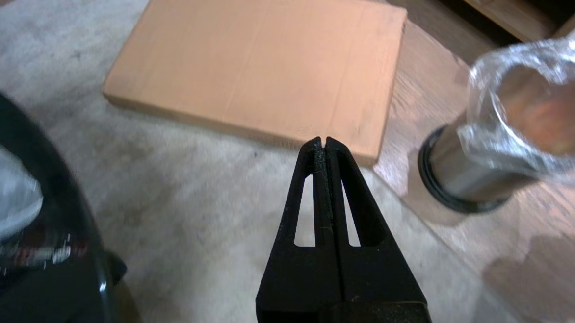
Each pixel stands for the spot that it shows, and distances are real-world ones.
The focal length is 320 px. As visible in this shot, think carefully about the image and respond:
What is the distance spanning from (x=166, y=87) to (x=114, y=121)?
0.196m

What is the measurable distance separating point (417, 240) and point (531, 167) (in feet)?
1.053

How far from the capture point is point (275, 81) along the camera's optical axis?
0.812 m

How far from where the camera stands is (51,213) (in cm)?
32.1

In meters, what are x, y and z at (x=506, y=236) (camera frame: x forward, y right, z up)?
(0.719, 0.504, -0.173)

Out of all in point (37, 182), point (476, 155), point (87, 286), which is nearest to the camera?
point (87, 286)

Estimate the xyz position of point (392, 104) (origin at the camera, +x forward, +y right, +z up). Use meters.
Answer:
(0.865, 0.282, 0.152)

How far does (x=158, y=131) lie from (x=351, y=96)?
512mm

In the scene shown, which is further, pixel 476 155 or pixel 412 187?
pixel 412 187

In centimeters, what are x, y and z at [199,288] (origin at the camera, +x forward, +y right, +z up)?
(71.3, -19.7, -28.6)

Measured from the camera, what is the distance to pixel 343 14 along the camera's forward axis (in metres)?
0.886

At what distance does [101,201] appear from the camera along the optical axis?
80.3 cm

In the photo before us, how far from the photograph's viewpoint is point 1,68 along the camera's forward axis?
97.3 centimetres

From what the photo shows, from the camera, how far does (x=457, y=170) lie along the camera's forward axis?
0.665 metres

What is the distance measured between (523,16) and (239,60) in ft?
2.353

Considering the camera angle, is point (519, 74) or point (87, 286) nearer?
point (87, 286)

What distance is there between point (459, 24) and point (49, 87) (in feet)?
4.002

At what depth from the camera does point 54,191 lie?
0.330 meters

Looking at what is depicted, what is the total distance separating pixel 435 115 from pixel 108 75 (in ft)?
2.811

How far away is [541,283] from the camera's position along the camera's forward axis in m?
0.680

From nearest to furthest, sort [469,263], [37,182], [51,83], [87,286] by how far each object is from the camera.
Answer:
[87,286] → [37,182] → [469,263] → [51,83]

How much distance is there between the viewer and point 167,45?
0.861m

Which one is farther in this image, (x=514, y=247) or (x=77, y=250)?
(x=514, y=247)
